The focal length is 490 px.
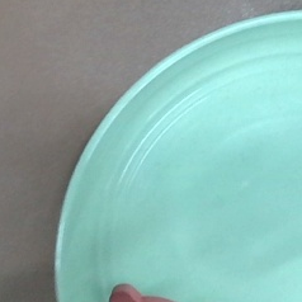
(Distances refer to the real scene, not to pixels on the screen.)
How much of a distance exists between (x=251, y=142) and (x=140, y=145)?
0.05 m

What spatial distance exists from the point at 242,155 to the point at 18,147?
0.10 m

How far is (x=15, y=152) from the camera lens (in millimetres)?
214

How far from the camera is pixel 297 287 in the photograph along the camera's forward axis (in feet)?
0.69

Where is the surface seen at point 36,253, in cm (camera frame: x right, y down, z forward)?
(-5.0, 4.5, 21.8)

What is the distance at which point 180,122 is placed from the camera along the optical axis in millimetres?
204

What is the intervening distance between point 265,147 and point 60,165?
88 mm

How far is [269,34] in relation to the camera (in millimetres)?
186

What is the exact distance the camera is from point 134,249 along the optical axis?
0.684ft

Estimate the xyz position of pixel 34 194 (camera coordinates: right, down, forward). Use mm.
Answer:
(-50, 19, 216)

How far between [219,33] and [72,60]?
6.4cm

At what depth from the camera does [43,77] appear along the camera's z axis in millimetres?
210

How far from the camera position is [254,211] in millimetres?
209

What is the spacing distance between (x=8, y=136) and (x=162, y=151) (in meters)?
0.07

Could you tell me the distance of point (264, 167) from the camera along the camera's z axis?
206mm

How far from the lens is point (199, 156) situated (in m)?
0.21

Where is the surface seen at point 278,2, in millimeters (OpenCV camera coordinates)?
(53, -62, 202)

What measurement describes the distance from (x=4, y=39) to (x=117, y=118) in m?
0.06
